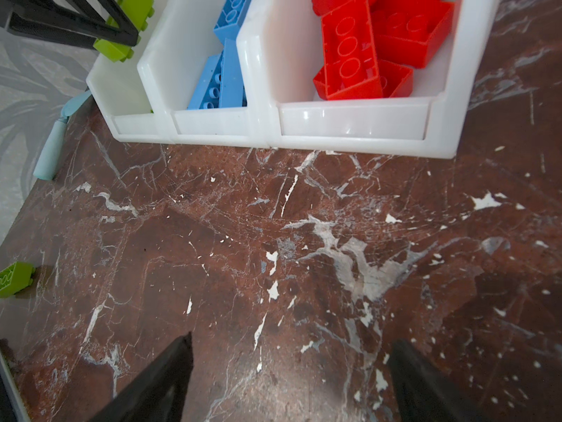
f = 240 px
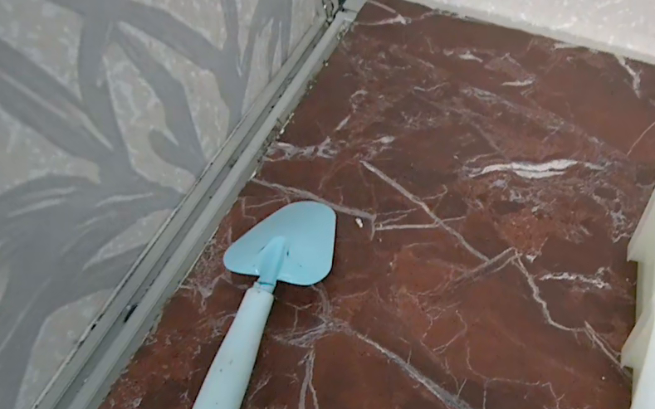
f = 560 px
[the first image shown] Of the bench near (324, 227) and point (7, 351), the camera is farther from point (7, 351).
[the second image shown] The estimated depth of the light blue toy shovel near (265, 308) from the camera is 389 mm.
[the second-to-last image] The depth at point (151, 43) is 221 mm.
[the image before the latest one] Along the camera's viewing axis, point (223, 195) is 231 mm out.
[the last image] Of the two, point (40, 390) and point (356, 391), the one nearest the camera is point (356, 391).
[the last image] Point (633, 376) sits 335 mm from the camera.
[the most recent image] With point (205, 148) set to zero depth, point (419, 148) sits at -78 mm.
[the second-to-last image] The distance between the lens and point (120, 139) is 306 mm.
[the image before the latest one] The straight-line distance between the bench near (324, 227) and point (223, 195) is 108 mm.
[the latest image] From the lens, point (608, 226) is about 421 mm away.
